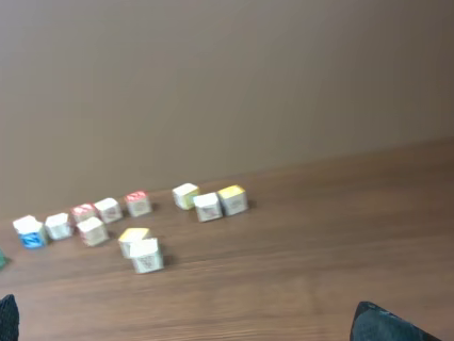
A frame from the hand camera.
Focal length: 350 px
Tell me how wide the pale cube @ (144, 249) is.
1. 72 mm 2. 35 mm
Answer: 2.
